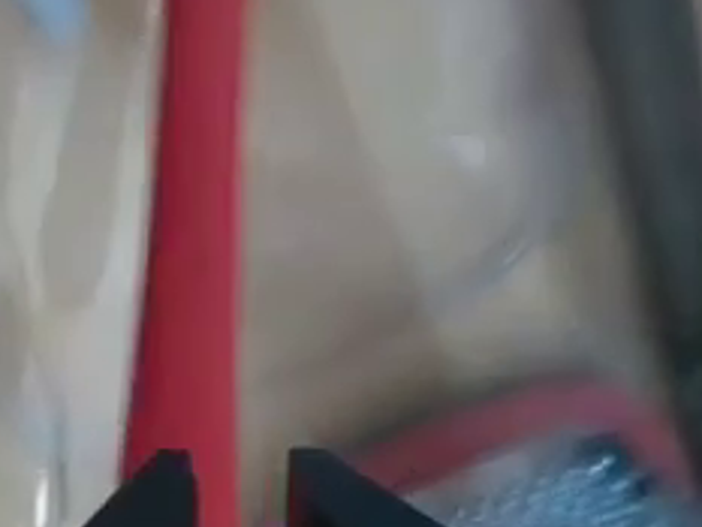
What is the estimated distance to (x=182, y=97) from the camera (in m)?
0.149

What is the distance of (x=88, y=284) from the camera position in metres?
0.222

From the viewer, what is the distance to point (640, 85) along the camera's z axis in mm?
234

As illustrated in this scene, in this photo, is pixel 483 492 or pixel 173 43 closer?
pixel 173 43

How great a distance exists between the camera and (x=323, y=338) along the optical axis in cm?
24.8

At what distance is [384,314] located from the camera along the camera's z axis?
25.1 centimetres

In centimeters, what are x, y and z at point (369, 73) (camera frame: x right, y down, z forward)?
(0.3, -4.2, 22.4)

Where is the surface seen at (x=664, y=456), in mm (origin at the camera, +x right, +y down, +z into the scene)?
(74, 47, 253)

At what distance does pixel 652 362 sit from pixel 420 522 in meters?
0.198

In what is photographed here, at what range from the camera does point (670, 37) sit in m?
0.228

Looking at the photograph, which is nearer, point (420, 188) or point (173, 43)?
point (173, 43)

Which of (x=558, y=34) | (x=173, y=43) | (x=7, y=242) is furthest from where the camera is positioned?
(x=558, y=34)

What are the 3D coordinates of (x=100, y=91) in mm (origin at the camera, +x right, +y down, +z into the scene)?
(-54, -37, 206)

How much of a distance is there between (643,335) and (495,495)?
66 mm

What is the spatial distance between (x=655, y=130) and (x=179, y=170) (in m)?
0.131

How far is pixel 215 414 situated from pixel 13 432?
0.106 m

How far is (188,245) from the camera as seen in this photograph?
0.482ft

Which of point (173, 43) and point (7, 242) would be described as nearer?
point (173, 43)

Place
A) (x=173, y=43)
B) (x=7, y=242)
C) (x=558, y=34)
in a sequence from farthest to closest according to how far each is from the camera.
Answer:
(x=558, y=34)
(x=7, y=242)
(x=173, y=43)

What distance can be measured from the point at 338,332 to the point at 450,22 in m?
0.077

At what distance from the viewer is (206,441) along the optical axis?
145 mm

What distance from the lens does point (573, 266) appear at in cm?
26.2

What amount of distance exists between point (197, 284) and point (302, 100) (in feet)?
0.280
